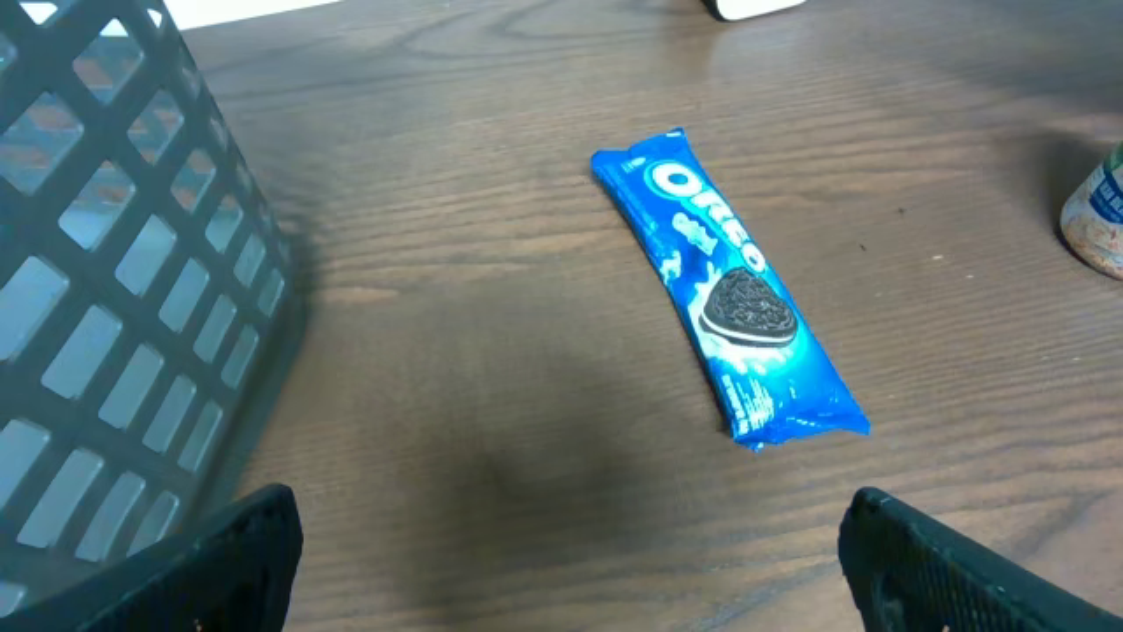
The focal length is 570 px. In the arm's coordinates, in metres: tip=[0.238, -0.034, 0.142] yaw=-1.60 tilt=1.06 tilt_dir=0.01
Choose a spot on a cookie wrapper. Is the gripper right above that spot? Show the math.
Cookie wrapper: at (785, 401)
Where the gripper would land: (588, 627)
Offset right in the image ≈ 0.085 m
Offset up in the image ≈ 0.083 m
Image right, in the arm's axes = (cos(yaw), sin(yaw)) = (cos(-1.60), sin(-1.60)) = (-0.029, -1.000)
Image up, in the arm's axes = (-sin(yaw), cos(yaw)) = (1.000, -0.029)
Move = offset right * image right + offset up * image up = 0.085 * (-0.029, -1.000) + 0.083 * (1.000, -0.029) = (0.081, -0.087) m
New position = tip + move = (0.238, -0.034) + (0.081, -0.087) = (0.319, -0.121) m
Distance to move = sqrt(0.081^2 + (-0.087)^2) = 0.119 m
Lined up (within 0.02 m)? 0.119 >= 0.02, so no
